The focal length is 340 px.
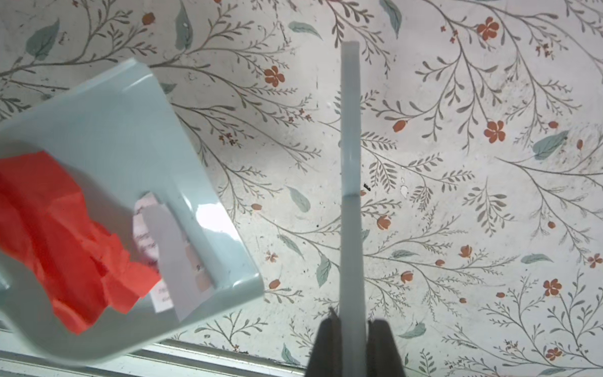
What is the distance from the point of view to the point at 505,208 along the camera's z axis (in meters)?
0.28

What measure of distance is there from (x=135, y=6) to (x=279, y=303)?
24.7 cm

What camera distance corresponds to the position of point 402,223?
287 millimetres

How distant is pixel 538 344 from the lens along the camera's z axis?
0.33 meters

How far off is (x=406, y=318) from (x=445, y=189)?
0.411 ft

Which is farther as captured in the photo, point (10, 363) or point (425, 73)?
point (10, 363)

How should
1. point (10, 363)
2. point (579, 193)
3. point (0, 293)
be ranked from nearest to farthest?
point (0, 293) < point (579, 193) < point (10, 363)

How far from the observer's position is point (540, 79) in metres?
0.23

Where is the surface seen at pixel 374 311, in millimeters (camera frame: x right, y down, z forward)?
(70, 105, 321)

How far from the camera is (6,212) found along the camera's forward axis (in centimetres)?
18.8

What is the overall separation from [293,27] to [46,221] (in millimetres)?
176

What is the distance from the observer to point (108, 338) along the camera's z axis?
0.22 metres

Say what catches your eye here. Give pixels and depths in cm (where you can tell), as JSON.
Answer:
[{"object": "thin pale brush", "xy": [350, 167]}, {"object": "white leaf-printed table", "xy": [557, 62], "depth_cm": 22.8}]

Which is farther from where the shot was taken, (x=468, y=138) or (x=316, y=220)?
(x=316, y=220)

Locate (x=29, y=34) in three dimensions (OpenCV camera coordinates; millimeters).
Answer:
(-182, -100, 255)

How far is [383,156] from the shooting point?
267mm

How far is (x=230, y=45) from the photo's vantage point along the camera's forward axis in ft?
0.81

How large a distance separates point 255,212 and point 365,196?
3.60 inches
